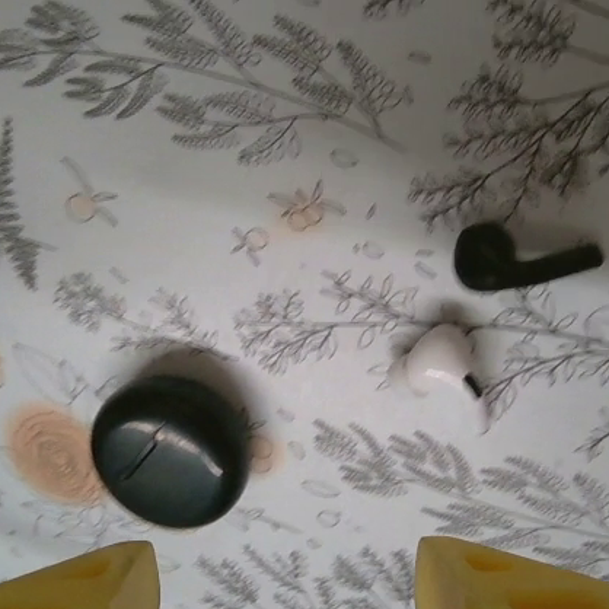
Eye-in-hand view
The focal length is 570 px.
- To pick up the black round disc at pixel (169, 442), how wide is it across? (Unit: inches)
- 1.8 in
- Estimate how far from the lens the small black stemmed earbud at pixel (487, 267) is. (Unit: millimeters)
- 131 mm
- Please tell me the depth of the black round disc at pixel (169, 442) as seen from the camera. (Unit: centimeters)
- 16.0 cm
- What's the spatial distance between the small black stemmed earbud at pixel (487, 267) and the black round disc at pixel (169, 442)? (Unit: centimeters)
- 9.5 cm
